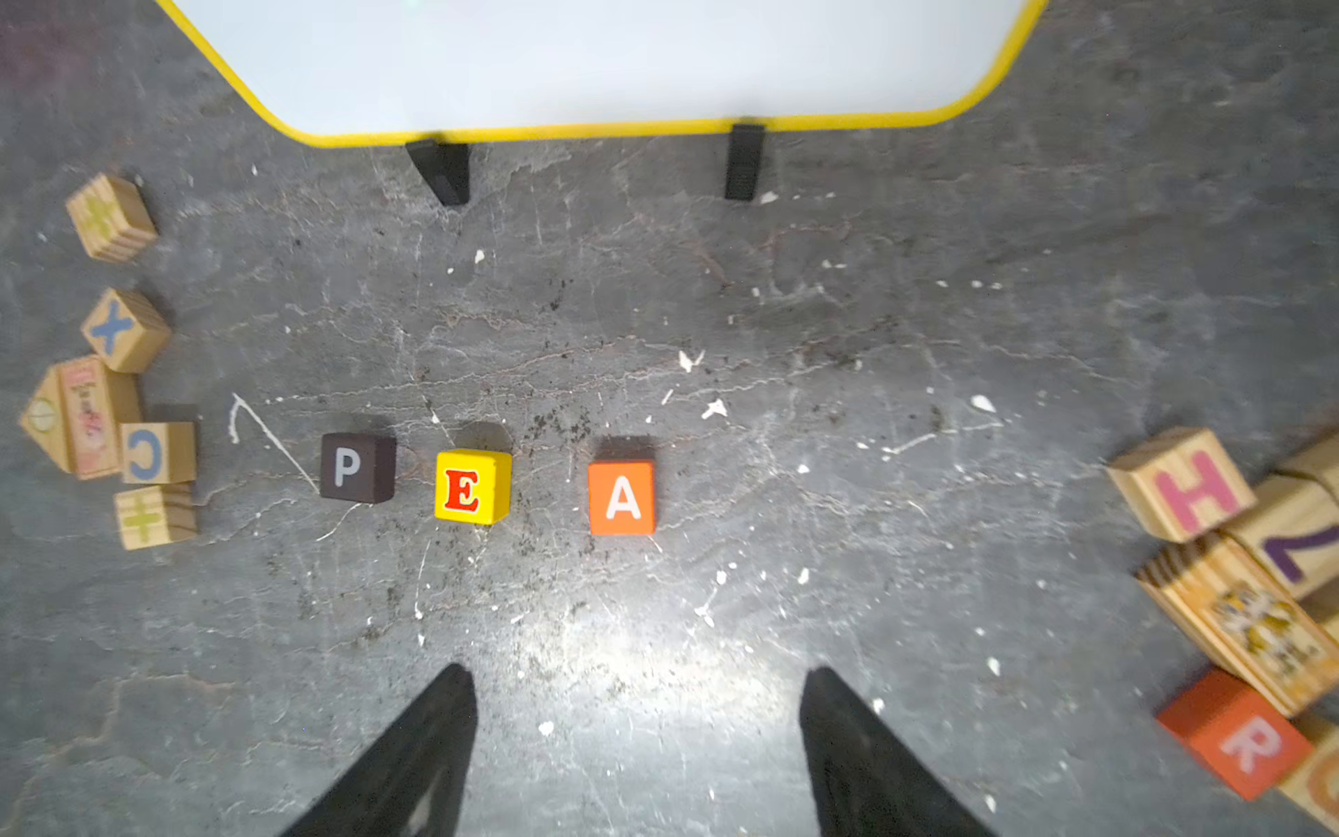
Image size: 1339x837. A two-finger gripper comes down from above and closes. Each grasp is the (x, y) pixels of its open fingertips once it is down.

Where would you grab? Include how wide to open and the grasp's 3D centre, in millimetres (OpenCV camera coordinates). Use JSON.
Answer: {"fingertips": [[358, 527], [375, 401]], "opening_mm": 61, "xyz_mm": [-141, 22, 237]}

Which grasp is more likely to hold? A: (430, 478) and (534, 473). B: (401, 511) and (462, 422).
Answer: A

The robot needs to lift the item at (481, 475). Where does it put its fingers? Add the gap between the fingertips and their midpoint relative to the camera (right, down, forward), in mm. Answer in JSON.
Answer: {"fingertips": [[433, 478], [530, 485]], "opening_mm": 50, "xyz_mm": [-79, 29, 227]}

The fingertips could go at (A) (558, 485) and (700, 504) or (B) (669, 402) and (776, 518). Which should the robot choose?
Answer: A

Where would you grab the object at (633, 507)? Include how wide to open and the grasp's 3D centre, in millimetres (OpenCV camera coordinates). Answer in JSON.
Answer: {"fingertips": [[575, 491], [681, 492]], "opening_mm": 50, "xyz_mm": [-8, 32, 218]}

